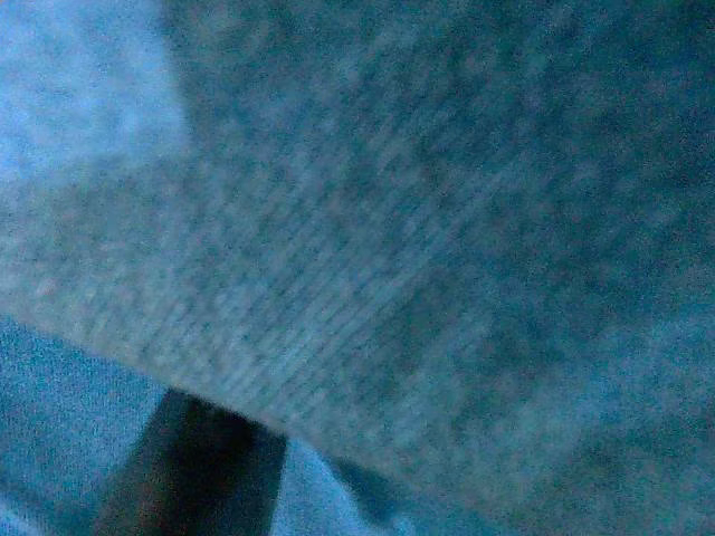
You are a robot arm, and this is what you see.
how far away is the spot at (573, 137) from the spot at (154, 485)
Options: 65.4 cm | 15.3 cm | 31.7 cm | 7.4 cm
7.4 cm
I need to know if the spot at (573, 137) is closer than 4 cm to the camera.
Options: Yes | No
No
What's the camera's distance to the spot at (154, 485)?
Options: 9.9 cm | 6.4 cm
6.4 cm
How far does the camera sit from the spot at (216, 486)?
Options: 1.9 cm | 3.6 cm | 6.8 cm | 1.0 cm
6.8 cm
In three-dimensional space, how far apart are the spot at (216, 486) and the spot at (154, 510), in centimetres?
0.9 cm
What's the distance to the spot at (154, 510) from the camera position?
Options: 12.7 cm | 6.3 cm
6.3 cm
